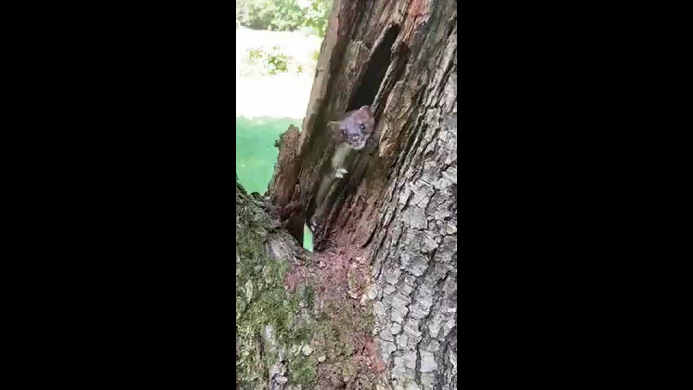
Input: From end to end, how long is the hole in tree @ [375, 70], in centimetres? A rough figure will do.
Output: I'd put the hole in tree @ [375, 70] at 12 centimetres.
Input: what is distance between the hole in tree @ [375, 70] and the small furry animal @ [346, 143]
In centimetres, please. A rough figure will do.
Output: 10 centimetres
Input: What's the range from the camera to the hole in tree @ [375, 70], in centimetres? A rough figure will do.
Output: It's about 126 centimetres away.
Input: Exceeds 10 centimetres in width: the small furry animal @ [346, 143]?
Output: no
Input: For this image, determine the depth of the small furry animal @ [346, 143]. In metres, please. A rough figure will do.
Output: That's 1.28 metres.
